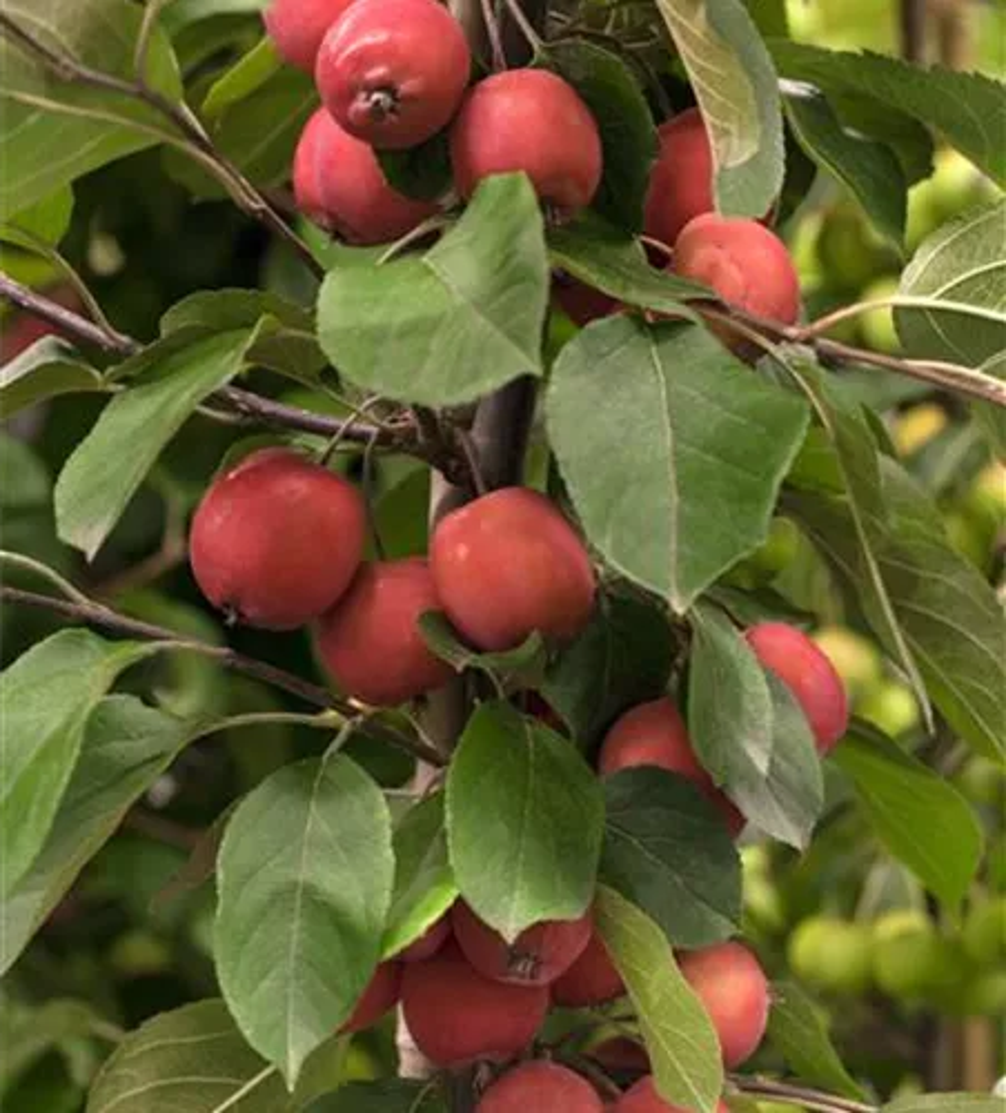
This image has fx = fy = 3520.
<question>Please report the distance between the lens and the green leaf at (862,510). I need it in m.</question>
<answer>Looks like 0.863 metres.</answer>
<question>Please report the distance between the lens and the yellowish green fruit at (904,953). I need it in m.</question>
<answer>Looks like 1.440 metres.</answer>
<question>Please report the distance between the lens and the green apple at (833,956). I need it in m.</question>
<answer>Looks like 1.475 metres.</answer>
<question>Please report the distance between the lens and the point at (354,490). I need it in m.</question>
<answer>Looks like 0.868 metres.</answer>
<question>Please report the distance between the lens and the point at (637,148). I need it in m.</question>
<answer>Looks like 0.863 metres.</answer>
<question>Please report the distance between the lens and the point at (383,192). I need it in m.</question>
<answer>Looks like 0.860 metres.</answer>
